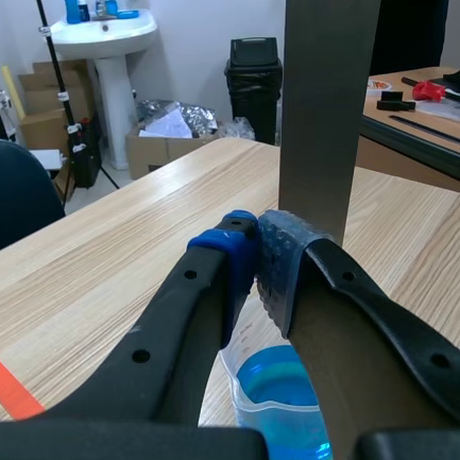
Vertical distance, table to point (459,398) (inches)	9
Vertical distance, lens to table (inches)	11
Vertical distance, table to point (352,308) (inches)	9
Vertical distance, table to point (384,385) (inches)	9
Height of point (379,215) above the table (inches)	0
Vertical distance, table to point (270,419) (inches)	3
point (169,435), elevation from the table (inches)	10
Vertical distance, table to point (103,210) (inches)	0
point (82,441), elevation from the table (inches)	10
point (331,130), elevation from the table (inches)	9
